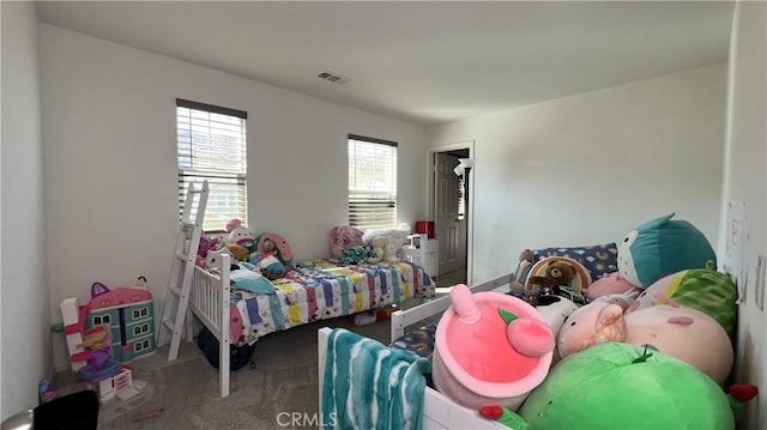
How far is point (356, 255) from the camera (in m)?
3.320
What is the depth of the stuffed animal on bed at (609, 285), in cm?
188.2
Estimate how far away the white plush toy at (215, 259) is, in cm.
235.0
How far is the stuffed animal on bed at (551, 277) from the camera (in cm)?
213.3
